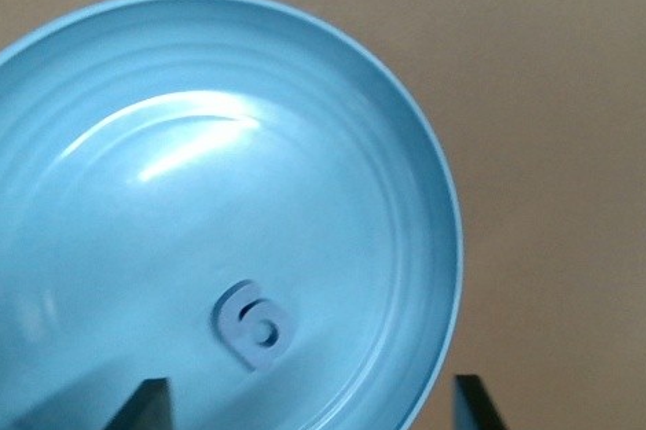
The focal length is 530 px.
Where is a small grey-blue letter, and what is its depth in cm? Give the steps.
Pixel: (250, 326)
Opposite edges: (223, 296), (281, 354)
Size in pixels = √((281 - 223)² + (354 - 296)²) = 82 px
Physical size ≈ 3.3 cm
Depth = focal length · physical size / size in pixels = 530 · 3.3 / 82 = 21.3 cm
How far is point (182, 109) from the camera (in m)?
0.193
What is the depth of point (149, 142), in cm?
18.9
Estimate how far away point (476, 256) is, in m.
0.264
